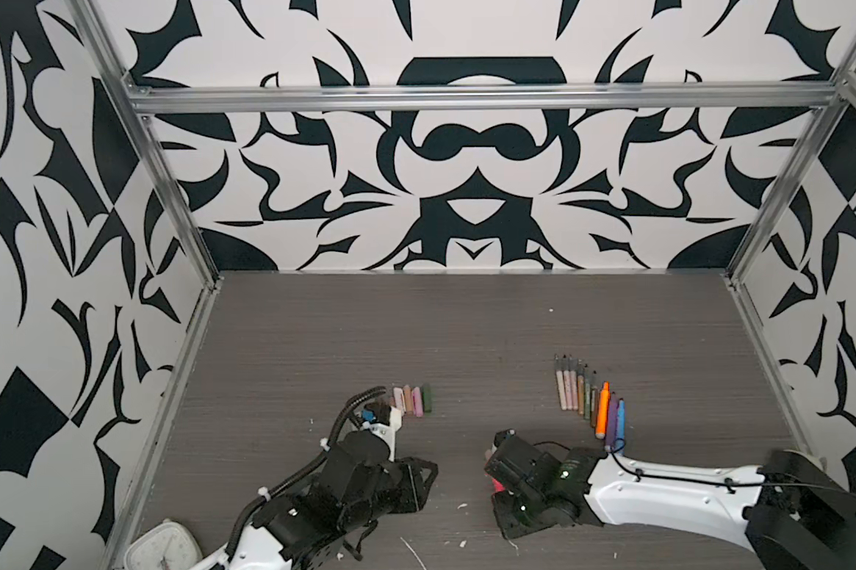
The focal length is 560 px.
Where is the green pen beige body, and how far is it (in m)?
(559, 363), 1.079 m
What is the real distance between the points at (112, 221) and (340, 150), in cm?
41.0
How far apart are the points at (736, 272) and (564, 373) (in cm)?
51.5
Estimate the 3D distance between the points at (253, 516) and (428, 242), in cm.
75.6
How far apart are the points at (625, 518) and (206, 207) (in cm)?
99.2
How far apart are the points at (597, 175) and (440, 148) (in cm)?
31.8
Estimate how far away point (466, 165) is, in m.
1.070
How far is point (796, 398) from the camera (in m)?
1.089
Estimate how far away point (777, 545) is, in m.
0.440
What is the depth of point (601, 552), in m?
0.853
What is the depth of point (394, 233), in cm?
119.8
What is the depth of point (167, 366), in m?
1.118
